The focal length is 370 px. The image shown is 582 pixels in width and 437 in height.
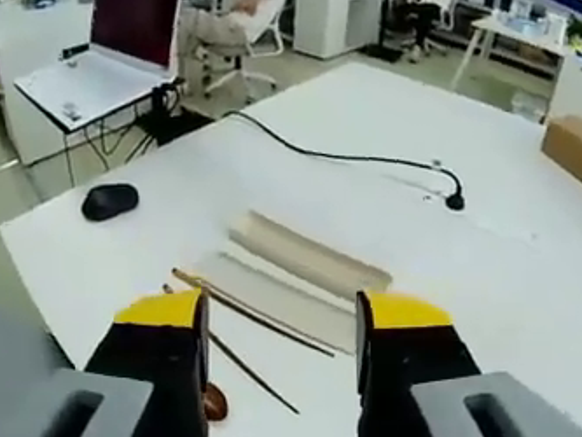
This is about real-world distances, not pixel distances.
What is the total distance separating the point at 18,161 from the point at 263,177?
200.1 cm

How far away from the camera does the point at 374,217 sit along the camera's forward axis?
60.4 cm

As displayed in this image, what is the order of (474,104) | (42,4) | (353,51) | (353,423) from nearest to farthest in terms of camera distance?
1. (353,423)
2. (474,104)
3. (42,4)
4. (353,51)

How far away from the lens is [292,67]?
3.250 meters

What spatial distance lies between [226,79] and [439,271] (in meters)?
2.512

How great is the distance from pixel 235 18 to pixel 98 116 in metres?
2.014

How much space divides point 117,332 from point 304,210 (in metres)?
0.529

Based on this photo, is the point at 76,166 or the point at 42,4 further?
the point at 42,4

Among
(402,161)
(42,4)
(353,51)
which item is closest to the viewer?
(402,161)

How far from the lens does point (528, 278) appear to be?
0.500 meters

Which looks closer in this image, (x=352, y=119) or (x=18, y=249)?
(x=18, y=249)

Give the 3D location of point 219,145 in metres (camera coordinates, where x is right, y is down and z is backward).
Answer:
(-0.147, -0.147, -0.740)

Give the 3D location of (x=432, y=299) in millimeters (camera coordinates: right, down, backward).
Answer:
(192, 119, -478)

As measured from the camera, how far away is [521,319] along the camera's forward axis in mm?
444

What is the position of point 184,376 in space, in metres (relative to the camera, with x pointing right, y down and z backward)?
(-0.022, 0.036, -0.075)

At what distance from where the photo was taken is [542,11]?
3721 mm

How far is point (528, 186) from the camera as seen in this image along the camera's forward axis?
688 mm

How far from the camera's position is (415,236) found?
0.571 meters

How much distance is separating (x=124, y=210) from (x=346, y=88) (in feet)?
2.419

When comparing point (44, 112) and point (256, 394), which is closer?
point (256, 394)

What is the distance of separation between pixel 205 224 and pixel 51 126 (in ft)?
6.181

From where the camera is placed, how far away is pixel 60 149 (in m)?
1.944

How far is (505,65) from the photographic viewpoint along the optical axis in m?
4.026
